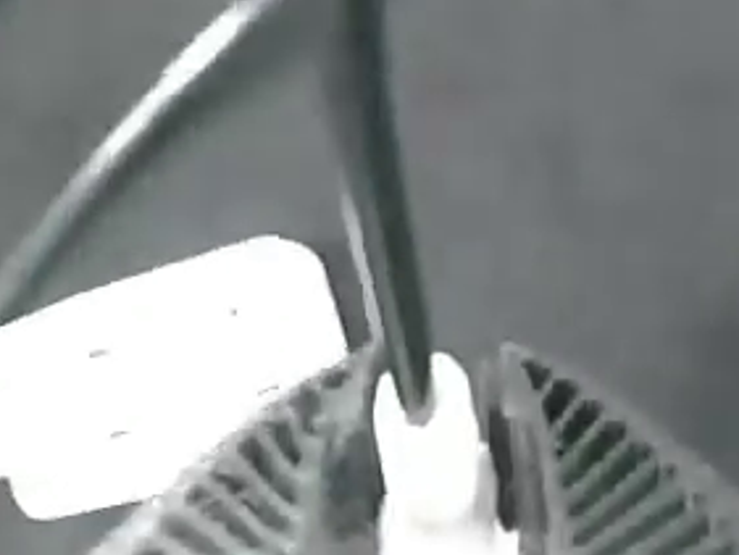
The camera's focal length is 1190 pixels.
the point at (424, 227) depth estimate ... 18.8 centimetres.
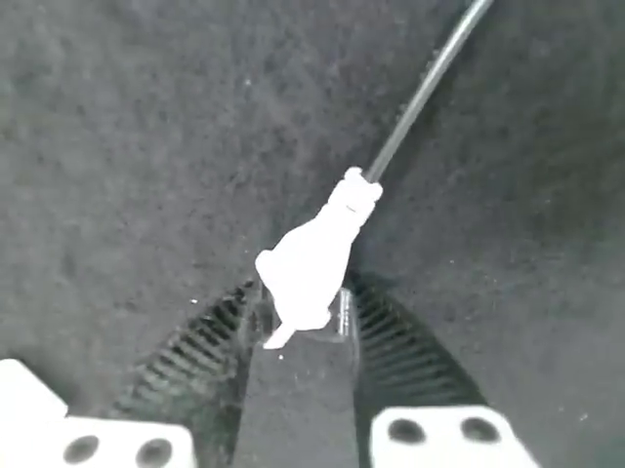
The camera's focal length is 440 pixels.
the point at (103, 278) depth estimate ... 12.9 centimetres.
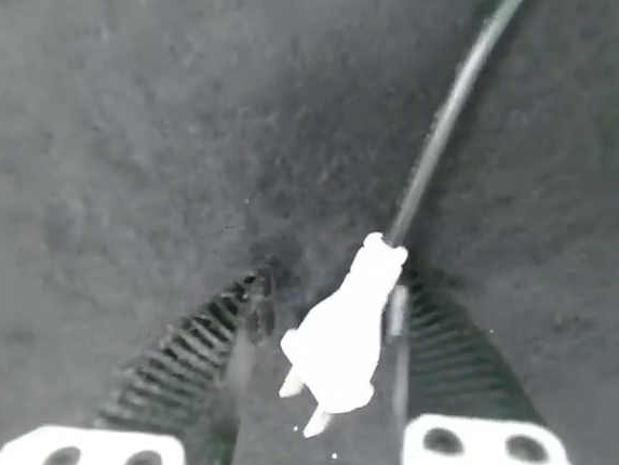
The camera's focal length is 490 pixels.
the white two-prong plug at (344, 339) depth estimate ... 11.1 centimetres.
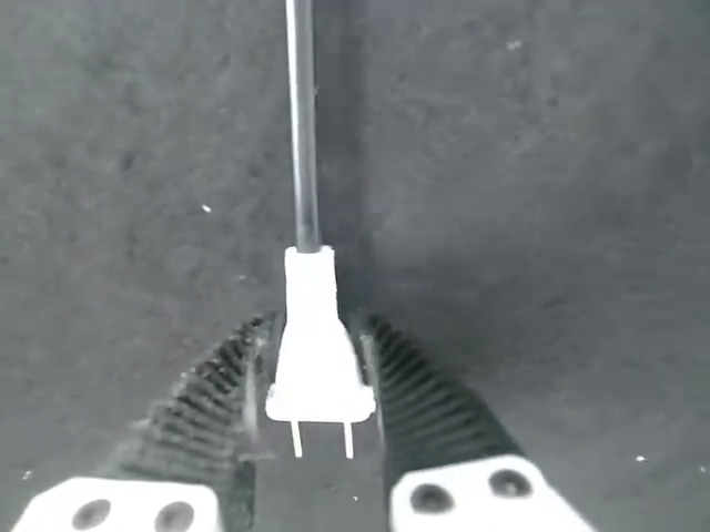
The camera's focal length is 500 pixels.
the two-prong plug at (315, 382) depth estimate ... 11.5 centimetres.
